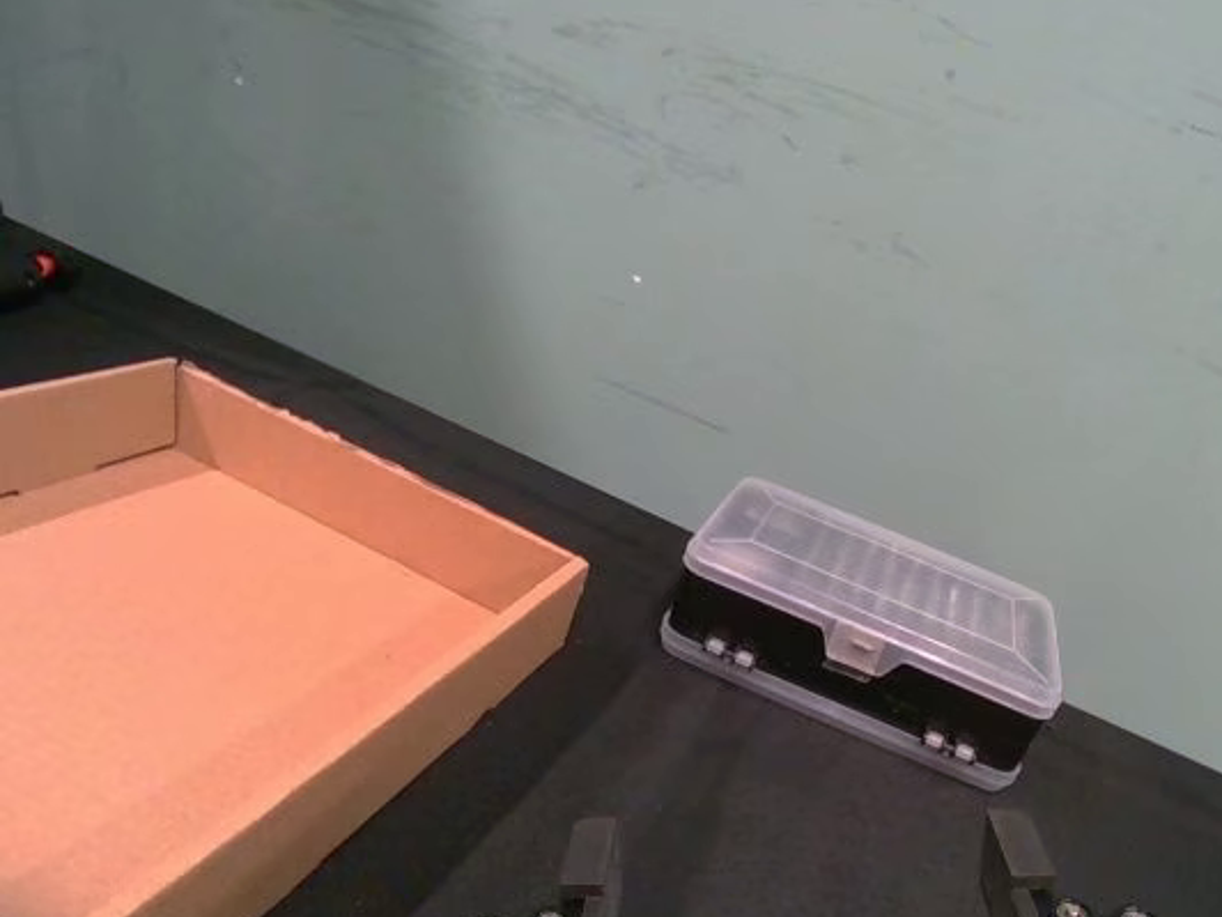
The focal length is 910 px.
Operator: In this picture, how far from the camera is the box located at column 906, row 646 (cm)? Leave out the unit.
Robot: 34.4
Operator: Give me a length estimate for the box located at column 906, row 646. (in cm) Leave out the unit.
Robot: 15.1
